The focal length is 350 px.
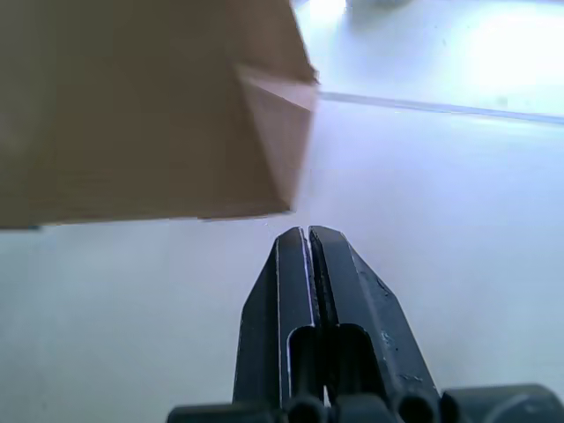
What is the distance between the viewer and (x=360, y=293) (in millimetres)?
67

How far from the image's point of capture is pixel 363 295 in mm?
67

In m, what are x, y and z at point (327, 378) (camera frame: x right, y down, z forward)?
(0.009, 0.030, 0.063)

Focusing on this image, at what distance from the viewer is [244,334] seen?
0.214 feet

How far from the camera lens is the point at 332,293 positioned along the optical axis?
66 mm

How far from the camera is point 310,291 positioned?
69mm

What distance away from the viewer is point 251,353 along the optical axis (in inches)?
2.42

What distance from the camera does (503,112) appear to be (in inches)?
10.26

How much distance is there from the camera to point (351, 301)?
0.065 m

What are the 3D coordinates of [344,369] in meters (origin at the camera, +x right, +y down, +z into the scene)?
(0.012, 0.028, 0.062)

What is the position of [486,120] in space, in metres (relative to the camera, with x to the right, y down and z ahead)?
(0.157, -0.069, 0.260)

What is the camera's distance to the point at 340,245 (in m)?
0.080
